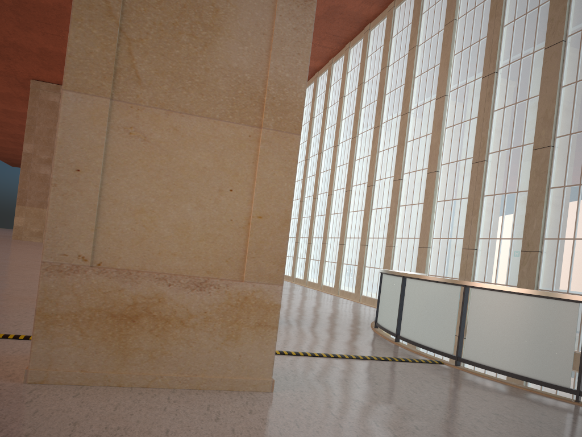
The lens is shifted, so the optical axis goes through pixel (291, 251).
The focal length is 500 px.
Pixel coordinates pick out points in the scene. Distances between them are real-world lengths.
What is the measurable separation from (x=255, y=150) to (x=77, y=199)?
2.32 m

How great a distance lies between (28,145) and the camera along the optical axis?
54.4 meters

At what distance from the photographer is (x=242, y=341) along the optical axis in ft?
22.1

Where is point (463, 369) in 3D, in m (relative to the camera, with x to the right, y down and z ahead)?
(3.45, 2.35, 10.05)

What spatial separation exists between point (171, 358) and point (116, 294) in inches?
42.0

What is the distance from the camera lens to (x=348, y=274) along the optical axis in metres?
31.5

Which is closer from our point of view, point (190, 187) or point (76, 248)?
point (76, 248)

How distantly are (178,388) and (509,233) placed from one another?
49.8 ft

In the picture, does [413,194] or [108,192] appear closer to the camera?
[108,192]

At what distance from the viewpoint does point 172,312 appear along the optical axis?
6453mm

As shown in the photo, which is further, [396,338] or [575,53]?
[575,53]

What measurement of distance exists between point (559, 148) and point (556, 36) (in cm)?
391

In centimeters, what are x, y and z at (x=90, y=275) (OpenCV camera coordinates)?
(-246, 29, 616)

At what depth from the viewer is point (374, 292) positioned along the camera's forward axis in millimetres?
27859

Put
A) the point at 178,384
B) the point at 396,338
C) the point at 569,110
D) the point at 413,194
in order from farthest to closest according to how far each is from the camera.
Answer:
1. the point at 413,194
2. the point at 569,110
3. the point at 396,338
4. the point at 178,384

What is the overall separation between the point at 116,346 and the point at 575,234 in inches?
562

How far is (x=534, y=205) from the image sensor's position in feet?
55.6

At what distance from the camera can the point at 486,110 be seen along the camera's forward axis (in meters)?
20.0

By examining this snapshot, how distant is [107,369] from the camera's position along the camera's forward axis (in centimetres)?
625

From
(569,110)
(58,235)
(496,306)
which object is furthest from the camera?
(569,110)

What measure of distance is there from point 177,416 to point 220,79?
4.19 meters

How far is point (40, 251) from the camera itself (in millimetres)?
35753

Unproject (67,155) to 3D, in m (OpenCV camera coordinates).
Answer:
(-2.68, -1.16, 6.05)
